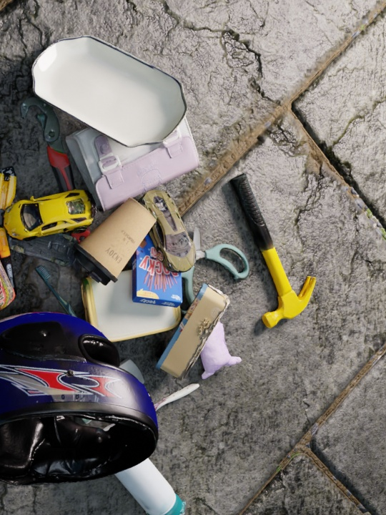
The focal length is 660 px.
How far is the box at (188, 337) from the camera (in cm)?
117.6
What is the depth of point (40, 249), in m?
1.101
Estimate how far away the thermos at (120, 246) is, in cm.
109.5
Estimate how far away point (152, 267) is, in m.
1.139
